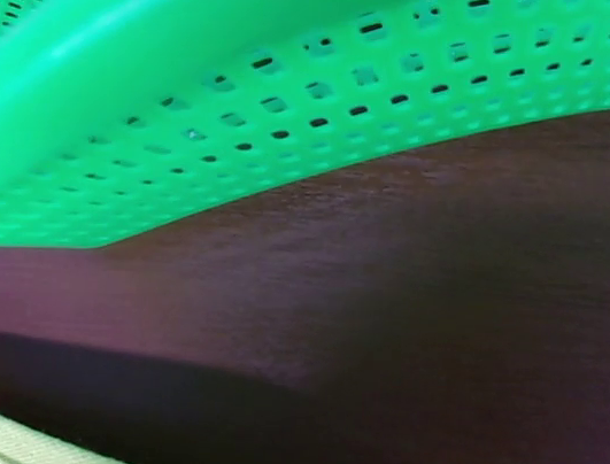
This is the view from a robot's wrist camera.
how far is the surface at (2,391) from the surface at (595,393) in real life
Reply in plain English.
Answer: About 197 millimetres.
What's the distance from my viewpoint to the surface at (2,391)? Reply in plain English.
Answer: About 153 millimetres.
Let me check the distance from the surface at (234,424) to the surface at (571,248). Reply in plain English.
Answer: Estimated: 98 millimetres.
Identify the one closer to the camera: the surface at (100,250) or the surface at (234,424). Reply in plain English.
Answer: The nearer one is the surface at (234,424).
